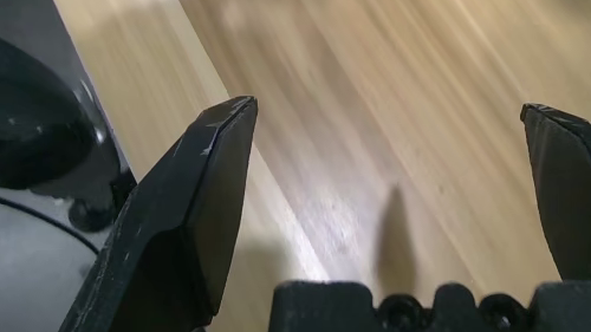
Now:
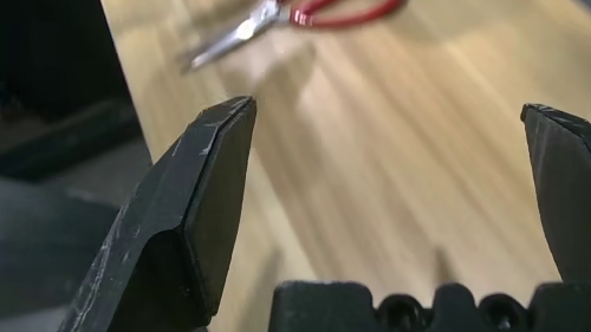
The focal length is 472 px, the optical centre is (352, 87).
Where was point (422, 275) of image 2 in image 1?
[327, 86]
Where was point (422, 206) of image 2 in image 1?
[331, 26]
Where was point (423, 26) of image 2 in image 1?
out of view
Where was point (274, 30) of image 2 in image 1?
out of view
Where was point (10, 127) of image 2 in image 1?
out of view
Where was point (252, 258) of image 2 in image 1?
[158, 65]
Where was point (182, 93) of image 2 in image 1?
out of view
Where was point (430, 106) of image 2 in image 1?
out of view
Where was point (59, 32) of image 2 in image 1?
out of view
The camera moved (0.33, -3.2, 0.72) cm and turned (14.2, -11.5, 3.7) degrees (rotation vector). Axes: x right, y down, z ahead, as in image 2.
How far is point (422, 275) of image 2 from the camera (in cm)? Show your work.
Match in image 1: (327, 86)
Lens distortion: small
Without the rotation = (327, 86) rotated by (-14.2, 11.5, -3.7) degrees = (427, 205)
Shift in y = 205 - 275 = -70 px
Pixels from centre = 205 - 87 = 118 px
Depth = (focal length * move down - pixels from centre * move ahead) / shift = (472 * (-3.2) - 118 * 0.72) / (-70) = (-1510.4 - 84.96) / (-70) = -1595.36 / (-70) = 22.8 cm
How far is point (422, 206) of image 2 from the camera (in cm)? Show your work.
Match in image 1: (331, 26)
Lens distortion: small
Without the rotation = (331, 26) rotated by (-14.2, 11.5, -3.7) degrees = (427, 142)
Shift in y = 142 - 206 = -64 px
Pixels from centre = 142 - 87 = 55 px
Depth = (focal length * move down - pixels from centre * move ahead) / shift = (472 * (-3.2) - 55 * 0.72) / (-64) = (-1510.4 - 39.6) / (-64) = -1550 / (-64) = 24.2 cm
